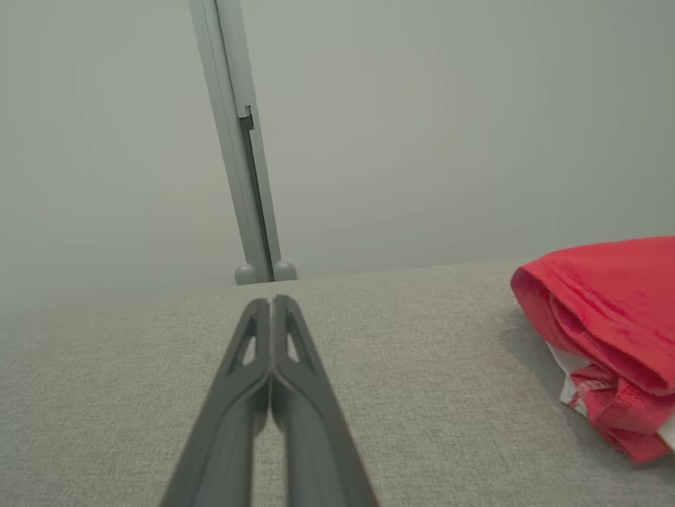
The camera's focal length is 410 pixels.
In this picture, how far from the camera is the spot at pixel (61,397)?
Answer: Approximately 23.8 cm.
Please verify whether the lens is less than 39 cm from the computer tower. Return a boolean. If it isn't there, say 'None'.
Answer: None
Can you see the garment? Return a boolean.
Answer: True
